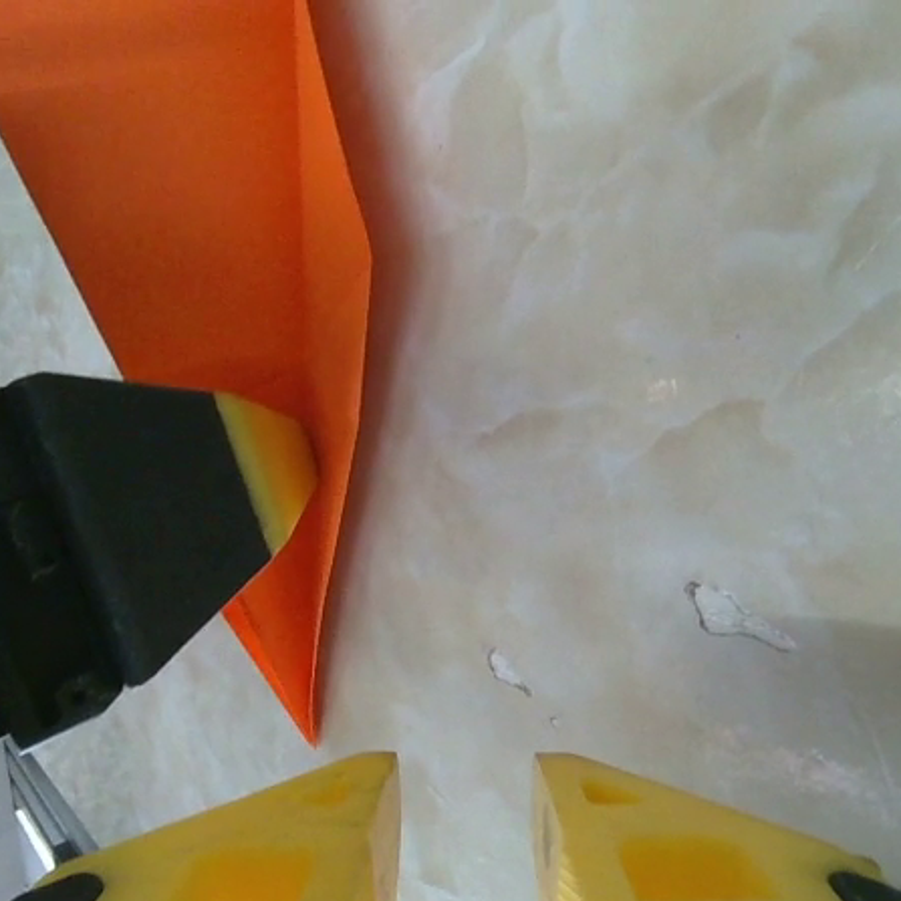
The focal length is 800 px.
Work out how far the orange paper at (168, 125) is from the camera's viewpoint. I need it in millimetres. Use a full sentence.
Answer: From the lens, the orange paper at (168, 125) is about 167 millimeters away.
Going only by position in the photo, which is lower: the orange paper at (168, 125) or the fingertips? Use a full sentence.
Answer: The fingertips are lower in the photo.
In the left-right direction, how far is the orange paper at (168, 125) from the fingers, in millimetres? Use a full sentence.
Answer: For the fingers to line up with the orange paper at (168, 125), the hand should shift 62 millimeters left.
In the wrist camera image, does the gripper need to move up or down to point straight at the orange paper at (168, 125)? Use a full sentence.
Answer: To face the orange paper at (168, 125) head-on, the arm should shift in its camera frame up.
